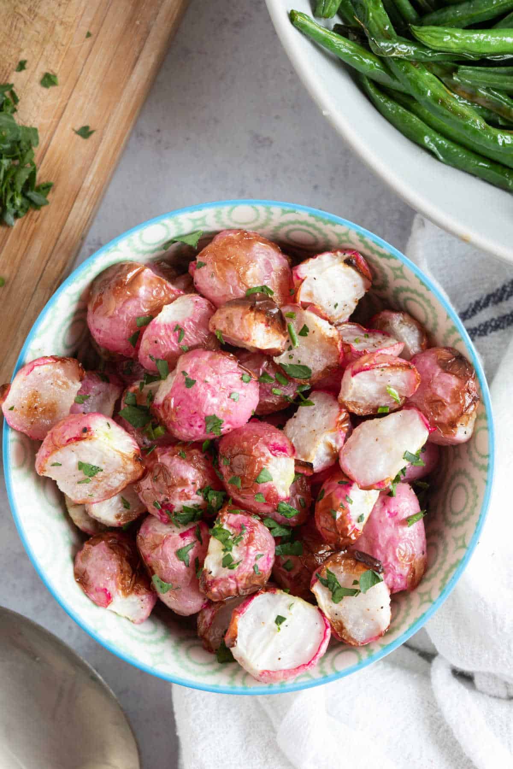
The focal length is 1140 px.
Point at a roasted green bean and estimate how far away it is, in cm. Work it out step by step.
Pixel: (346, 50)
Endpoints: (290, 14), (403, 88)
Span in pixels = sqrt((403 - 290)**2 + (88 - 14)**2) = 135 px
Physical span ~ 4.6 cm
Depth = focal length * physical span / span in pixels = 1140 * 4.6 / 135 = 38.8 cm
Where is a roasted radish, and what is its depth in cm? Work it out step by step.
Pixel: (397, 538)
Endpoints: (397, 484), (401, 590)
Span in pixels = sqrt((401 - 397)**2 + (590 - 484)**2) = 106 px
Physical span ~ 3.4 cm
Depth = focal length * physical span / span in pixels = 1140 * 3.4 / 106 = 36.6 cm
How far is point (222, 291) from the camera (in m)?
0.37
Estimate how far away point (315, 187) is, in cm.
45.6
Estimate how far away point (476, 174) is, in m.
0.41
